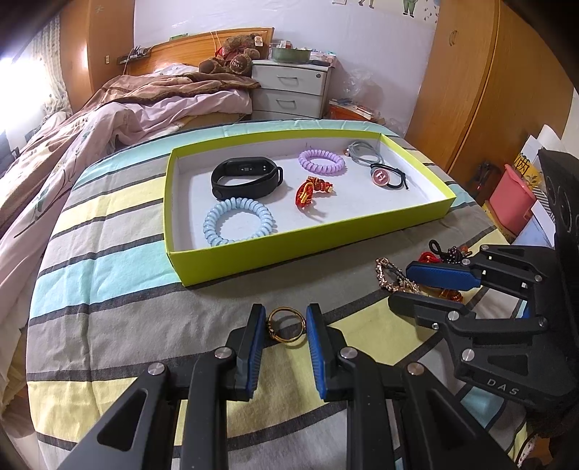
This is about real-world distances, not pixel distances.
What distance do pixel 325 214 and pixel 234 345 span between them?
0.138 metres

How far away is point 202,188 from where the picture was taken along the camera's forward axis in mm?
199

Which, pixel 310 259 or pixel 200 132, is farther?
pixel 200 132

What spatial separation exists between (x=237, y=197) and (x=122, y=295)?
12.3 cm

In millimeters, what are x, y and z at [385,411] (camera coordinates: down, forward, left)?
(46, 47, -28)

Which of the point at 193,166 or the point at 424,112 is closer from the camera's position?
the point at 193,166

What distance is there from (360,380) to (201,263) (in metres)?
0.103

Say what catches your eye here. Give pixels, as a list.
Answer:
- grey hair tie (364, 152)
- pink bin (512, 203)
- black fitness band (246, 177)
- unmade bed (109, 116)
- purple coil tie (321, 162)
- blue coil tie (237, 222)

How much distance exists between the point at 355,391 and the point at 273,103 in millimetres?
1282

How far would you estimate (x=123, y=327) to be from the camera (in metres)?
0.109

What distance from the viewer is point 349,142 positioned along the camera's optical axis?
10.55 inches

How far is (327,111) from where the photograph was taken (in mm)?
1136

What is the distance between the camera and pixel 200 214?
0.177m

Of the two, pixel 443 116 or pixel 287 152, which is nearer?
pixel 287 152

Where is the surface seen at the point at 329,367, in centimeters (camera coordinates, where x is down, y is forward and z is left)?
(4.2, 7.3, -1.6)

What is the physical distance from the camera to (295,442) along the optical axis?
8.5cm

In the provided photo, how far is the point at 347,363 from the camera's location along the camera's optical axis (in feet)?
0.240

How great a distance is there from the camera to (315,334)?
9.2 centimetres
